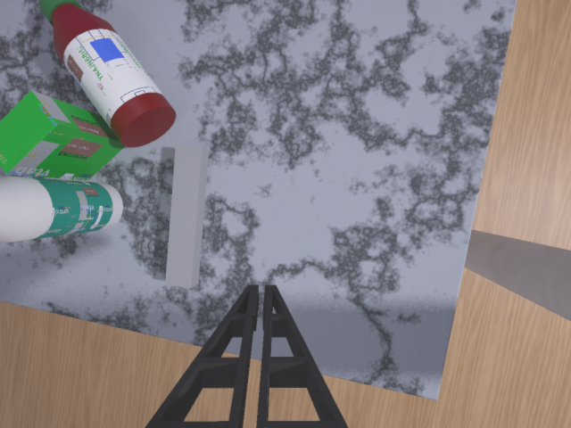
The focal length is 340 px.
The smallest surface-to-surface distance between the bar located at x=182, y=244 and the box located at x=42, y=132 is 5 centimetres.
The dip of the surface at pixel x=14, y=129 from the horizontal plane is 0 degrees.
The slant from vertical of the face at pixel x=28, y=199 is 18 degrees.
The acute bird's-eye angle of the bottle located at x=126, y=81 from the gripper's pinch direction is 53 degrees.
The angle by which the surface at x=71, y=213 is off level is 90 degrees.
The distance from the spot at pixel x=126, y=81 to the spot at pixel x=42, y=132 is 7 centimetres.
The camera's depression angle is 82 degrees.
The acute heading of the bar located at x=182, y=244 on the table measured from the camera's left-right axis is 85 degrees.
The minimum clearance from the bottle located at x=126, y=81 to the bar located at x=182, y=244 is 2 centimetres.
